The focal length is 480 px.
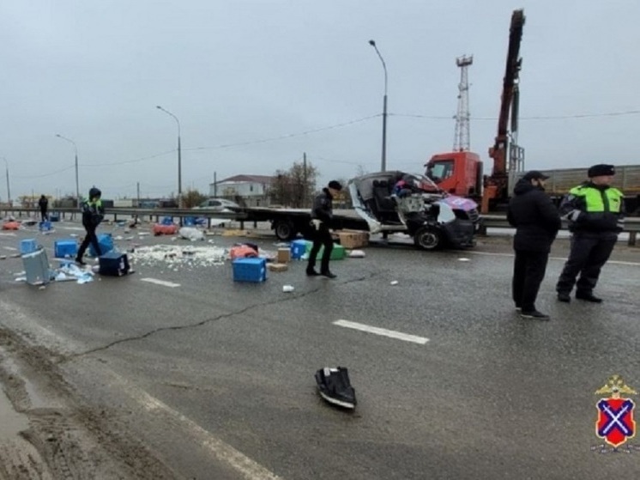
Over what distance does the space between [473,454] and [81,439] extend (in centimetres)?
244

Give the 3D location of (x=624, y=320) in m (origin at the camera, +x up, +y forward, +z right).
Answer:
(-0.94, 5.58, 3.55)

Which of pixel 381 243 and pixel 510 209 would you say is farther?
pixel 381 243

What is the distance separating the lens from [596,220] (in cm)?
638

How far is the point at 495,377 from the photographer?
395cm

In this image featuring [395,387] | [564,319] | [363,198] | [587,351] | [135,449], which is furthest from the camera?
[363,198]

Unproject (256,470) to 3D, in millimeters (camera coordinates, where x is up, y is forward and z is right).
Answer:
(-1290, 2680, -354)

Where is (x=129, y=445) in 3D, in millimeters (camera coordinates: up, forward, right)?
(-1272, 2963, -1184)

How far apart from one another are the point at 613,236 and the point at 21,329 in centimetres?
765

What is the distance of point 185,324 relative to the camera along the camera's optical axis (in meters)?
5.74

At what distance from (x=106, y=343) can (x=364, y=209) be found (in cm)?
982

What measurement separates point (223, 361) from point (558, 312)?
4214mm

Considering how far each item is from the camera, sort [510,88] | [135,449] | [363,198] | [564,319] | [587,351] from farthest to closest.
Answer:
1. [510,88]
2. [363,198]
3. [564,319]
4. [587,351]
5. [135,449]

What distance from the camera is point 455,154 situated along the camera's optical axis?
1739cm

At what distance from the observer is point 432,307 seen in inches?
252

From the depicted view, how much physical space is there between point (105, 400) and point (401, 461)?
89.1 inches

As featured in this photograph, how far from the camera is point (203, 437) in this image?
3045 millimetres

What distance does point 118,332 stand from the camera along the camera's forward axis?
5.42 meters

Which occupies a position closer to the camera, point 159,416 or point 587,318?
point 159,416

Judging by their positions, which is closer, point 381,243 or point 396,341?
point 396,341

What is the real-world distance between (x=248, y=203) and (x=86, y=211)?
4099 cm

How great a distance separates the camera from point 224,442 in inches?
117

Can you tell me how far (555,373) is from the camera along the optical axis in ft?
13.1
